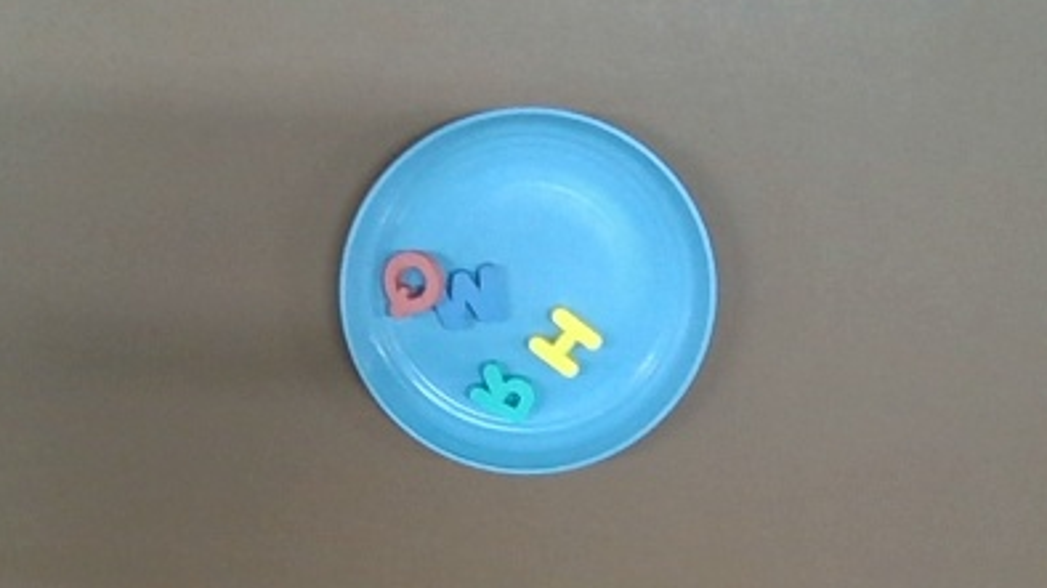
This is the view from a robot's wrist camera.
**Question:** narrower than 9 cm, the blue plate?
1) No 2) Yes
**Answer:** 1)

